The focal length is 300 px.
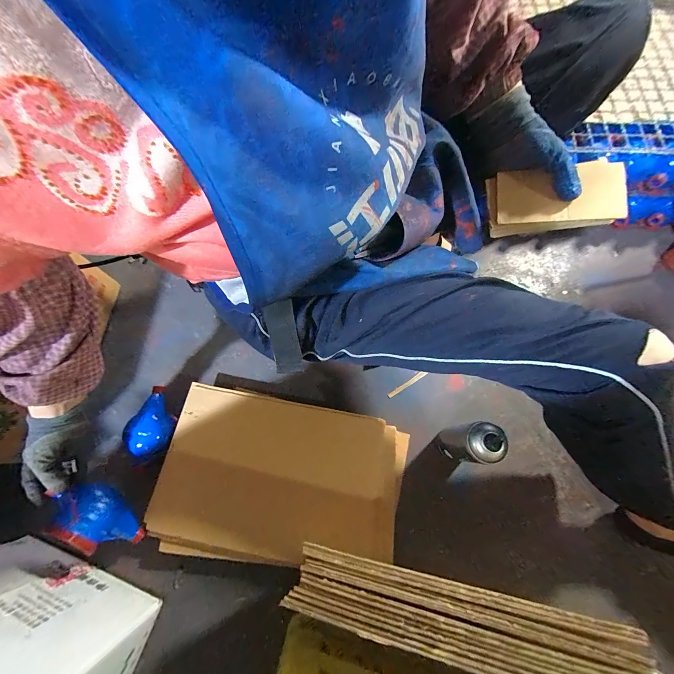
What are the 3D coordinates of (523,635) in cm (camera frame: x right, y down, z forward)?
(20.4, 32.7, 32.6)

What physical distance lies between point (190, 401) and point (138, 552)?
318 millimetres

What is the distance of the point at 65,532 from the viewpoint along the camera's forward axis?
1.431ft

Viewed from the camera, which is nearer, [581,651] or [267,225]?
[267,225]

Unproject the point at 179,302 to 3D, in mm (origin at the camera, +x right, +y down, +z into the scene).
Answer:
(-378, -84, 712)

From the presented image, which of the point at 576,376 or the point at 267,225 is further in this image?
the point at 576,376

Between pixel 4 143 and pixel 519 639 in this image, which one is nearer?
pixel 4 143

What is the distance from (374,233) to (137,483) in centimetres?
68.5

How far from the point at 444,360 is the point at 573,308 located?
0.144 meters

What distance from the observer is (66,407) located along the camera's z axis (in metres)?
0.419

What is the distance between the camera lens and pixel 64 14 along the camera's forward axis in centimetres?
9.6

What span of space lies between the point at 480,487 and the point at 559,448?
17.5cm

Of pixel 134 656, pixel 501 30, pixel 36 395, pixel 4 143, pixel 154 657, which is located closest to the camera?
pixel 4 143

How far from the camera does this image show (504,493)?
1.959 ft

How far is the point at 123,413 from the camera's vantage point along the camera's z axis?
2.079 feet

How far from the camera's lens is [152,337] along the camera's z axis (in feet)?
2.275

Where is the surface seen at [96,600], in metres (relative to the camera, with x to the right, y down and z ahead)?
(-0.379, 0.416, 0.470)

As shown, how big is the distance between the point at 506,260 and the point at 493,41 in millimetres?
517

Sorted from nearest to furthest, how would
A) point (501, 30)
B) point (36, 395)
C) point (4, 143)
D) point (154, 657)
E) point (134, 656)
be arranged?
point (4, 143), point (501, 30), point (36, 395), point (134, 656), point (154, 657)

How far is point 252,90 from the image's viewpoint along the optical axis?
14.1 cm

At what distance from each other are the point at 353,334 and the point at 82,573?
63.9 cm

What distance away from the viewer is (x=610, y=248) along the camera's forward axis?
0.744m

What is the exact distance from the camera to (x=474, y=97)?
0.329m
